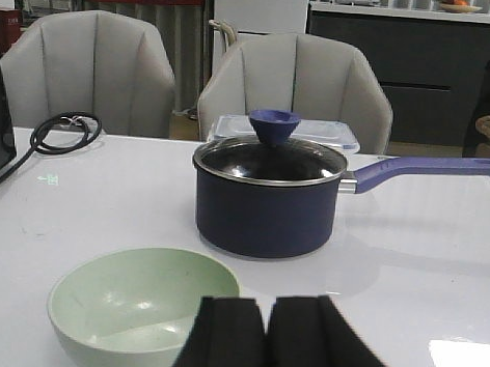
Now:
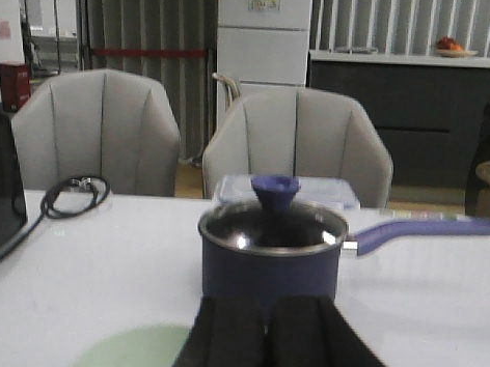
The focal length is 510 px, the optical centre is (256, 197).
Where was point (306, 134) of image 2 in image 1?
[305, 80]
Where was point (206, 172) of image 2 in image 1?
[201, 117]
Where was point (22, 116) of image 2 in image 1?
[11, 56]
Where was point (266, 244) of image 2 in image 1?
[263, 176]
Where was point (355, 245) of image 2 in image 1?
[354, 181]
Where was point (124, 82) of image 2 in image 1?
[116, 23]
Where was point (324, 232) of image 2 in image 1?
[323, 168]
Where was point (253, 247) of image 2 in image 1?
[250, 178]
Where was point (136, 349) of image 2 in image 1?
[128, 272]
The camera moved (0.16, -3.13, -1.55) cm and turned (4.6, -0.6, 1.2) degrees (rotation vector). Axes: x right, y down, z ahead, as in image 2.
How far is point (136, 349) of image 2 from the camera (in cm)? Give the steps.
Same point in image 1: (128, 272)
Lens distortion: small
Corrected for the turn = (128, 272) rotated by (-4.6, 0.6, -1.2) degrees = (134, 317)
Parallax in y = 317 - 349 = -32 px
Pixels from centre = 317 - 197 = 120 px
Depth = (focal length * move down - pixels from centre * move ahead) / parallax = (510 * (-3.13) - 120 * (-1.55)) / (-32) = (-1596.3 - (-186)) / (-32) = -1410.3 / (-32) = 44.1 cm
